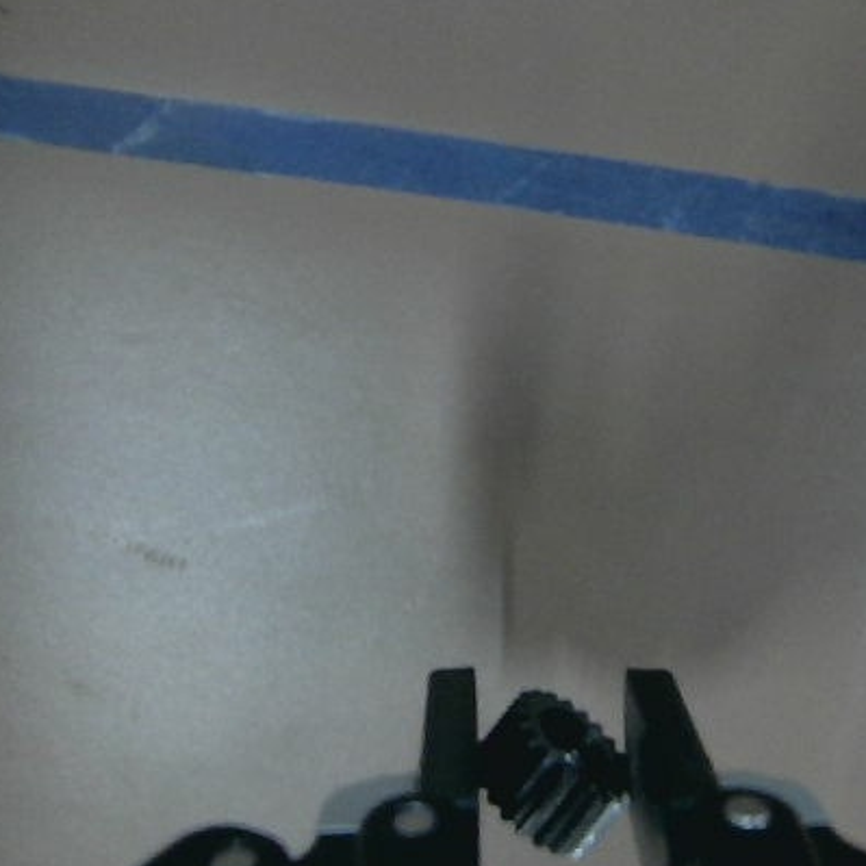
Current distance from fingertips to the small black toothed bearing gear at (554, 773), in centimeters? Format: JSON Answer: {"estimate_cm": 1.9}
